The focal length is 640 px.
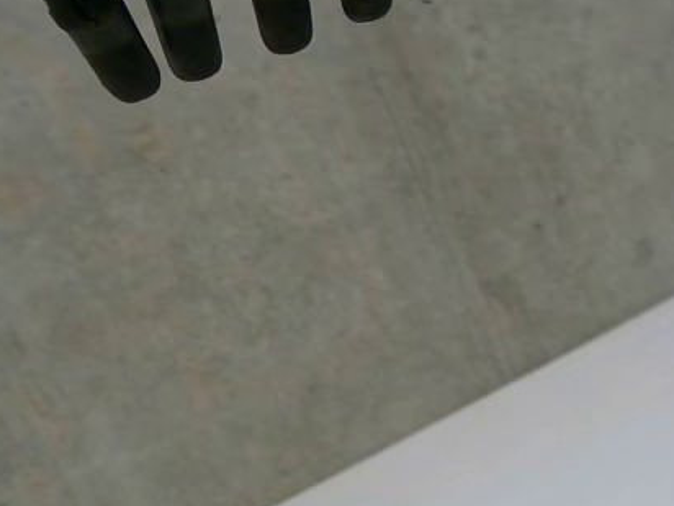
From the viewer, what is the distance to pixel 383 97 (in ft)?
2.22

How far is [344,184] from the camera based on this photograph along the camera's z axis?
2.230 ft

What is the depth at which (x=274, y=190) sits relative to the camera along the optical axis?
0.67m

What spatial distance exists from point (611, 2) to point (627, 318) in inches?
14.27

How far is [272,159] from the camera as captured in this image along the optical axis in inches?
26.30

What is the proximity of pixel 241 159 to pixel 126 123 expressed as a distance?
0.377 ft

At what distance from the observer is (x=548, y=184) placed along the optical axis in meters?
0.71

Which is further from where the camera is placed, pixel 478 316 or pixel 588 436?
pixel 478 316

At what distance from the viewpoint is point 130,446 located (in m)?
0.68

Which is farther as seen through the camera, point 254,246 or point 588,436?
point 254,246

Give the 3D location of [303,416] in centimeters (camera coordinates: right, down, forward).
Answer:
(-3.6, 17.7, 69.8)

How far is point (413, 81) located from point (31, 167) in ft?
1.28

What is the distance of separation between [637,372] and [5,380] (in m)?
0.63

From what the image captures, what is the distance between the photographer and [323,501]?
2.166 ft

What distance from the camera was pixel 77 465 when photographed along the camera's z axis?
0.67m

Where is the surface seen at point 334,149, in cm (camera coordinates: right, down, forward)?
(-0.2, -10.8, 67.5)

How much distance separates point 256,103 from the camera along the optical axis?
66.1 cm

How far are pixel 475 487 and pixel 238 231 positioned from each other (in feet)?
1.11

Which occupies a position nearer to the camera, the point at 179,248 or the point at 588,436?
the point at 588,436

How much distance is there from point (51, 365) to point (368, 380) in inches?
12.75

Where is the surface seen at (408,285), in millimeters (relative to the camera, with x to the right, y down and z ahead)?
(78, 36, 699)
